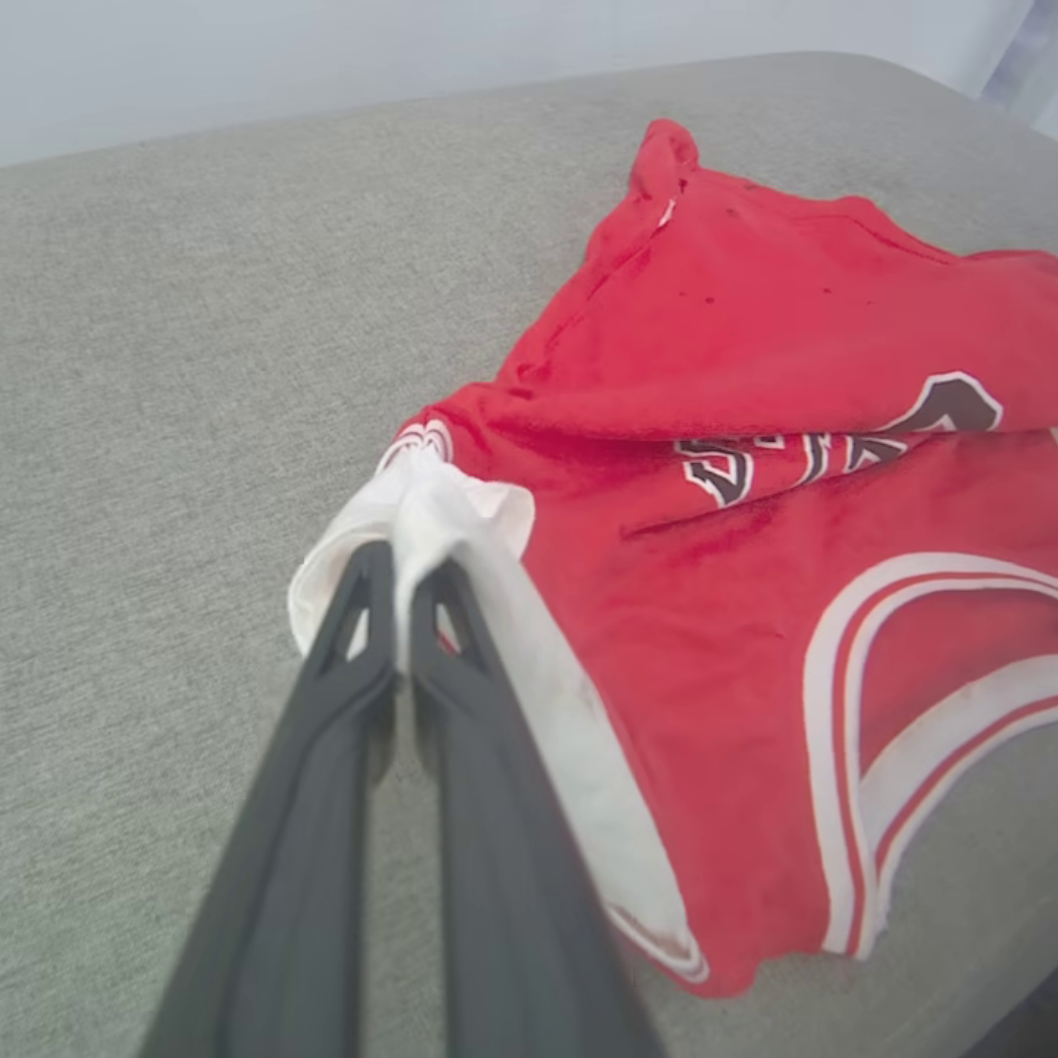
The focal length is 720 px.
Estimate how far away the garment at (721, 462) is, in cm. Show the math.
Real size ≈ 22.3 cm
Edge pixels: (543, 316), (1040, 724)
Apparent size = √((1040 - 543)² + (724 - 316)²) = 643 px
Distance = focal length · real size / apparent size = 720 · 22.3 / 643 = 25.0 cm
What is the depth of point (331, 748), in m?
0.069
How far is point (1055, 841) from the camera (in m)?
0.208
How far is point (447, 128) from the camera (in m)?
0.417
